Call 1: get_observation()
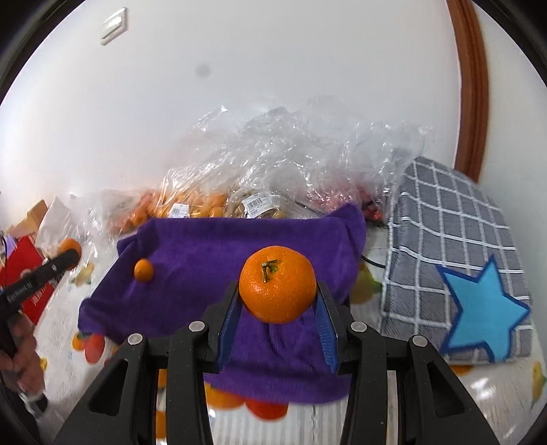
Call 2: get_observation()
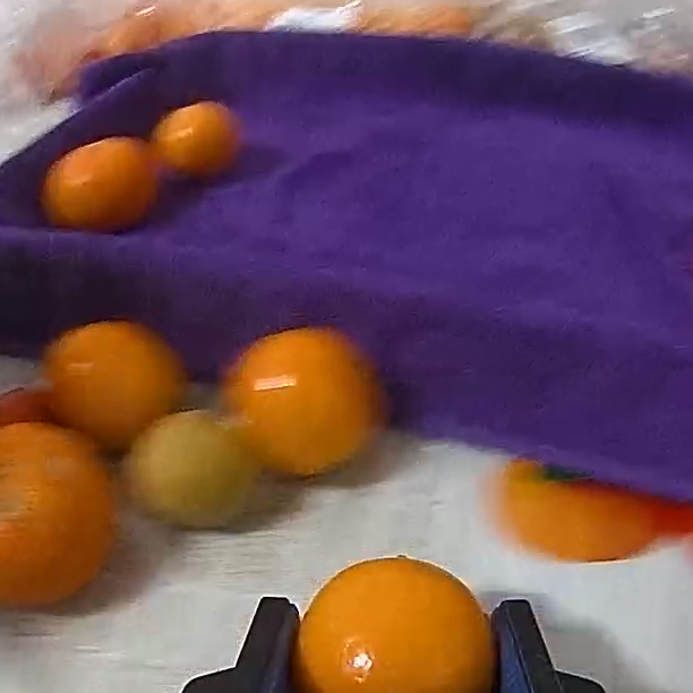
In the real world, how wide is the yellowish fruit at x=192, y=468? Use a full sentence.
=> The breadth of the yellowish fruit at x=192, y=468 is about 1.1 inches.
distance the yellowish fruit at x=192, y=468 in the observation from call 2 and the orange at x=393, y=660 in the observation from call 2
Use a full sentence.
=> The distance from the yellowish fruit at x=192, y=468 in the observation from call 2 to the orange at x=393, y=660 in the observation from call 2 is 2.7 inches.
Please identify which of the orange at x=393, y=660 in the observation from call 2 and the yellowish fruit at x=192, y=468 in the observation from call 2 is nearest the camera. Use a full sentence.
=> From the camera's viewpoint, the closer of the orange at x=393, y=660 in the observation from call 2 and the yellowish fruit at x=192, y=468 in the observation from call 2 is the orange.
